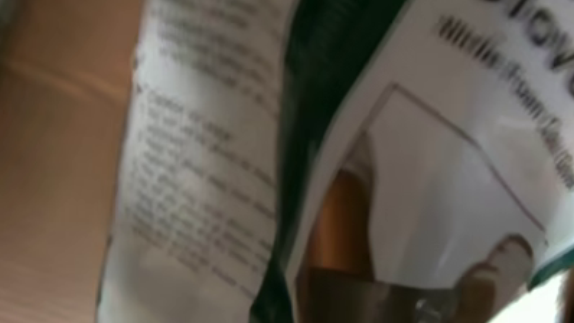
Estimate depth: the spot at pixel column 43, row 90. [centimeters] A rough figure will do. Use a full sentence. The spot at pixel column 43, row 90 sits 38 cm from the camera.
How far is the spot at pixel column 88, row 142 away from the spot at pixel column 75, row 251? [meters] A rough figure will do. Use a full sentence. The actual distance between the spot at pixel column 88, row 142 and the spot at pixel column 75, row 251 is close to 0.09 m.
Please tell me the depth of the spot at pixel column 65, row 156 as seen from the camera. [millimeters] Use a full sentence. The range from the camera to the spot at pixel column 65, row 156 is 376 mm.
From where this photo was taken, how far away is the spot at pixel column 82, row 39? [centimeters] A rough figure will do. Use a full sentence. The distance from the camera to the spot at pixel column 82, row 39 is 40 cm.
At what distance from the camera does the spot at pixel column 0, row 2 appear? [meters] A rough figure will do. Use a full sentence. The distance between the lens and the spot at pixel column 0, row 2 is 0.38 m.
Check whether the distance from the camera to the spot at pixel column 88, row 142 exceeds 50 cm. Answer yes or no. No.
